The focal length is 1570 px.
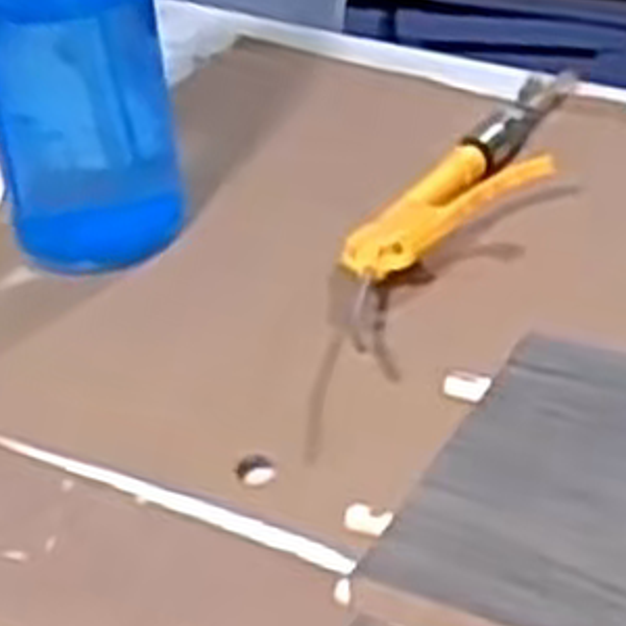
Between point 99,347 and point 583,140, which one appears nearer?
point 99,347

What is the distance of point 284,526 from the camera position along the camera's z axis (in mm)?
711

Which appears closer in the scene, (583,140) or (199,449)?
(199,449)

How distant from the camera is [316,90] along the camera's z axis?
108.8 centimetres

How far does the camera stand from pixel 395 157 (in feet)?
3.353

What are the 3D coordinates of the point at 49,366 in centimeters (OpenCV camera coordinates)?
(-14.0, 2.8, 84.6)

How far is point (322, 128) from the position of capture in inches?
41.11

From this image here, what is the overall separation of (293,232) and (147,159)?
0.100m

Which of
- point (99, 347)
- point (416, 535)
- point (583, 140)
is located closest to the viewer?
point (416, 535)

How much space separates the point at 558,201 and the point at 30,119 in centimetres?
31.3

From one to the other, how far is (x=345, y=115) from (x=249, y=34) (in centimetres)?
14.6

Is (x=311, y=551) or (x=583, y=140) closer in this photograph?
(x=311, y=551)

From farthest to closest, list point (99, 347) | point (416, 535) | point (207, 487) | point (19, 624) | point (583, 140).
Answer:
point (583, 140) → point (99, 347) → point (207, 487) → point (19, 624) → point (416, 535)

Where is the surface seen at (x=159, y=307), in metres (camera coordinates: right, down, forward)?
(-0.088, -0.004, 0.912)

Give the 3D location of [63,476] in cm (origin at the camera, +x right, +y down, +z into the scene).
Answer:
(-11.8, 7.7, 75.7)

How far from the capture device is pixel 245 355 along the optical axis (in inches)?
34.69

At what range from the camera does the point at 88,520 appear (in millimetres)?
729

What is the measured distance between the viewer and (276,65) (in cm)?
111.3

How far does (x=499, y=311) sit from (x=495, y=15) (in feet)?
3.385

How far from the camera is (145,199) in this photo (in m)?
0.969

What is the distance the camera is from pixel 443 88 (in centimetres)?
106.7

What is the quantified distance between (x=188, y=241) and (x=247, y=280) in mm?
47

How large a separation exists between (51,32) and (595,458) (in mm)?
512
